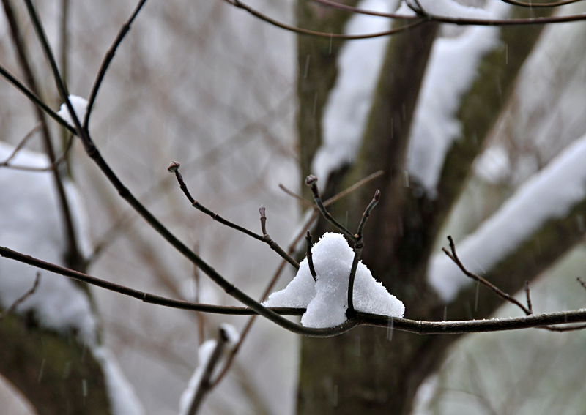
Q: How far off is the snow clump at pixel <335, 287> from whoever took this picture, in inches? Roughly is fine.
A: 13
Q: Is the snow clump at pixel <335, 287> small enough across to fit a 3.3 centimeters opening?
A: no
